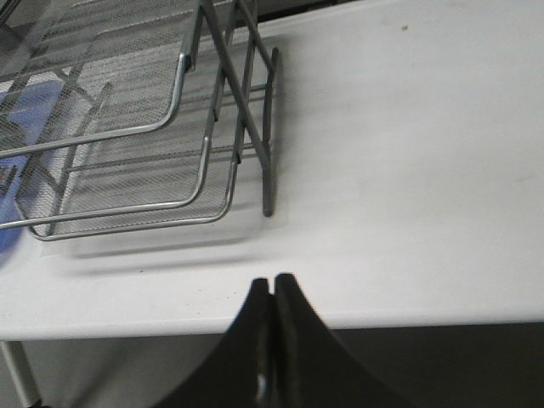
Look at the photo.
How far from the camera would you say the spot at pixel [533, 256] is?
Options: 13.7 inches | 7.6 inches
13.7 inches
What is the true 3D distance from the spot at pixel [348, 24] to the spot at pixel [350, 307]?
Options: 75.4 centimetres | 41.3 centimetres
41.3 centimetres
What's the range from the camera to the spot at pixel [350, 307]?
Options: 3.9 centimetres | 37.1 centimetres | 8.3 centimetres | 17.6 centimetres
37.1 centimetres
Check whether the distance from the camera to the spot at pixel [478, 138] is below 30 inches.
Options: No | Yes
Yes
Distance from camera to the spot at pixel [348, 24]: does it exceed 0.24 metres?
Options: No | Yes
Yes
